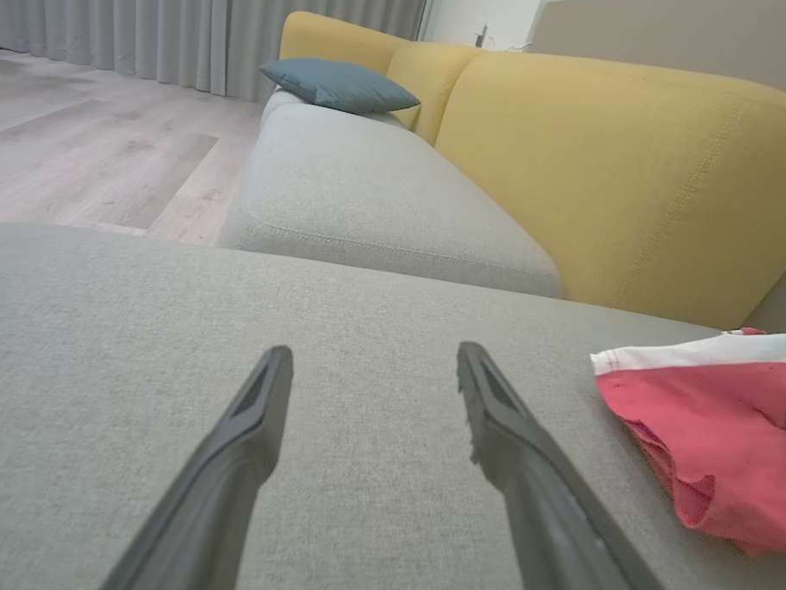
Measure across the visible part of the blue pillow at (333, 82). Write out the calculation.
True size ≈ 64.8 cm
Edges: (261, 66), (419, 103)
Apparent size = sqrt((419 - 261)^2 + (103 - 66)^2) = 162 px
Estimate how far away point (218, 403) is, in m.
0.234
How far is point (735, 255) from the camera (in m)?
0.625
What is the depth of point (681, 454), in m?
0.232
